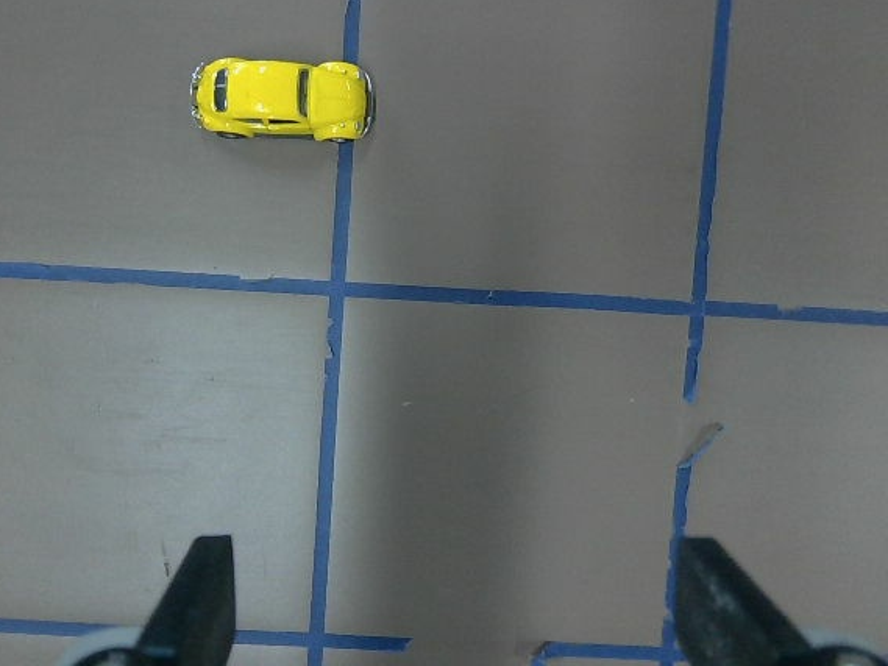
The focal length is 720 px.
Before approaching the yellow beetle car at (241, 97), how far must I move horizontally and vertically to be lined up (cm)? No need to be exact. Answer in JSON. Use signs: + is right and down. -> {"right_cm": -11, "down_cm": -14}
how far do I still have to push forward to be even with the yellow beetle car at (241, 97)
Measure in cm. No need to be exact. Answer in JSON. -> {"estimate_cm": 29}
